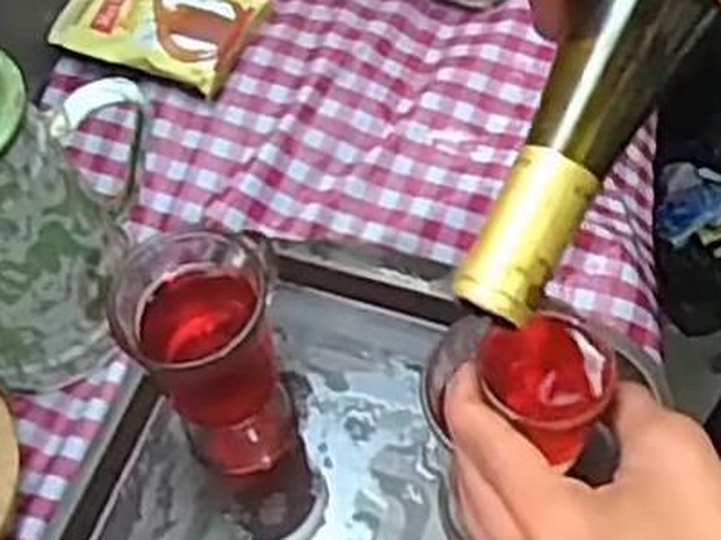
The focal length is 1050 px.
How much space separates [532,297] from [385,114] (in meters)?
0.36

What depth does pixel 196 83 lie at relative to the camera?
678 mm

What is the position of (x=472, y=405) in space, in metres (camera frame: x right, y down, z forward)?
(0.039, 0.047, 0.368)

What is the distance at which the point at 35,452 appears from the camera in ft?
1.99

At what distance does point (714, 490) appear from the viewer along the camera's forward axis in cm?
33.7

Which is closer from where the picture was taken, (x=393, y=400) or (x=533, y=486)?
(x=533, y=486)

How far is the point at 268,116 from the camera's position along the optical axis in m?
0.68

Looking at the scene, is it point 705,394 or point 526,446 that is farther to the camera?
point 705,394

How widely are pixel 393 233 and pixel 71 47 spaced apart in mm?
250

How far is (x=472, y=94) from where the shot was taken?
0.67 meters

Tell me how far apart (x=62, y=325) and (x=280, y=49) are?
0.788ft

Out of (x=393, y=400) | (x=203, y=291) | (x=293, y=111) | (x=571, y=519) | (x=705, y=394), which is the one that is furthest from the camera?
(x=705, y=394)

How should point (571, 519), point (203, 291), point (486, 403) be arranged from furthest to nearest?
point (203, 291) → point (486, 403) → point (571, 519)

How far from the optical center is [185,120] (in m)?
0.69

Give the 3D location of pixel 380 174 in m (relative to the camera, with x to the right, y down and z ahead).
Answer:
(0.013, -0.061, 0.658)

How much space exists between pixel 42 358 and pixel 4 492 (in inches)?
3.04

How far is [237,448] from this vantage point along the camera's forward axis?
0.60 meters

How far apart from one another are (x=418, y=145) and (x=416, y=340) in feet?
0.42

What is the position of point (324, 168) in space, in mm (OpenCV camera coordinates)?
(-23, -65, 666)

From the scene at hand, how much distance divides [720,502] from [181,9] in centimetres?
49.6

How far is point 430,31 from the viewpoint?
0.71 meters

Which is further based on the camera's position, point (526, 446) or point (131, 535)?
point (131, 535)

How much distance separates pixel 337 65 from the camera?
68.7 centimetres
